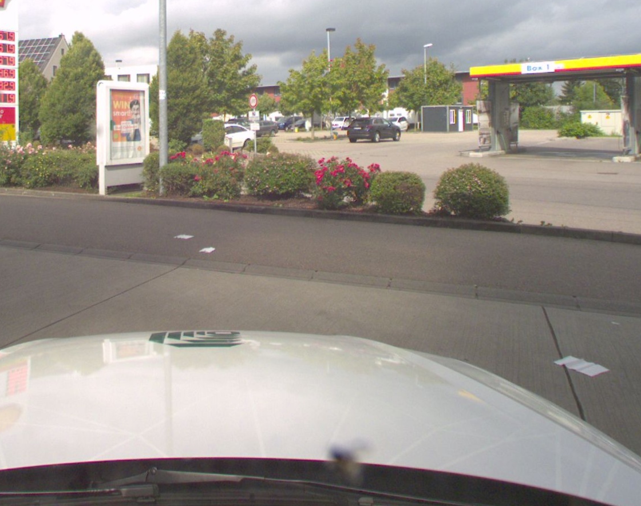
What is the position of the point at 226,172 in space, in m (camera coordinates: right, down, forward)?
(-1.84, -1.50, 10.87)

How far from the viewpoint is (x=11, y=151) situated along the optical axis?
44.1 ft

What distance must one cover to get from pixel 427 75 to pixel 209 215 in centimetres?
5137

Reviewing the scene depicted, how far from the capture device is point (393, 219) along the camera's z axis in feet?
30.2

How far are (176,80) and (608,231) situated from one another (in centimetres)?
2072

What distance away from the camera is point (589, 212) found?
459 inches

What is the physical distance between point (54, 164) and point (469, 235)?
969 cm

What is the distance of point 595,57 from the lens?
21.8 meters

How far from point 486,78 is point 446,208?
1704 cm

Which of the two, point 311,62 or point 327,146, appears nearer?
point 327,146

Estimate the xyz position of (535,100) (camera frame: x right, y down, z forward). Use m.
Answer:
(26.93, -19.58, 77.07)

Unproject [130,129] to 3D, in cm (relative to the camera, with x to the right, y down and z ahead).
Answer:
(-457, -283, 1275)

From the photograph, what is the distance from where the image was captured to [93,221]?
8.73 m

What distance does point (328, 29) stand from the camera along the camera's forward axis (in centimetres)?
4028

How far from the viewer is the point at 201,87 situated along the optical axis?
83.7 ft

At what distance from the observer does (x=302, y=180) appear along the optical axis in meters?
10.5

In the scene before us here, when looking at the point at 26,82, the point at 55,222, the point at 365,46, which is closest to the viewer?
the point at 55,222

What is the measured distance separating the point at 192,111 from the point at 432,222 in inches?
744

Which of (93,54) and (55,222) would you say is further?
(93,54)

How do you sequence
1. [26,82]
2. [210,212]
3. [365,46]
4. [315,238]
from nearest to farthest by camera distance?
[315,238], [210,212], [26,82], [365,46]

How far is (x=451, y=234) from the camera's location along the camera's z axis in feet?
27.3

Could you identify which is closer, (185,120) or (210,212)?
(210,212)

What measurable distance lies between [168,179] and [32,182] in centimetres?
401
